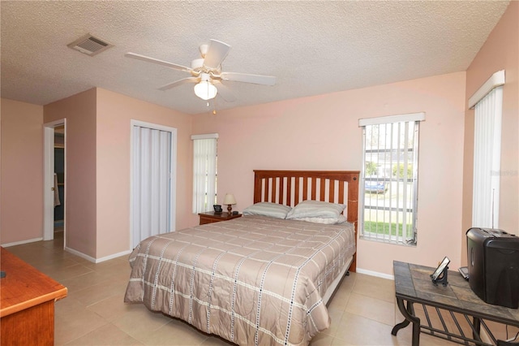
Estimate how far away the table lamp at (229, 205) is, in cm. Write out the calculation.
Edges: (225, 194), (232, 213)
Actual size ≈ 35.2 cm
Size in pixels = √((232 - 225)² + (213 - 194)²) = 20 px
Focal length ≈ 240 px
Depth = focal length · actual size / size in pixels = 240 · 35.2 / 20 = 422.4 cm
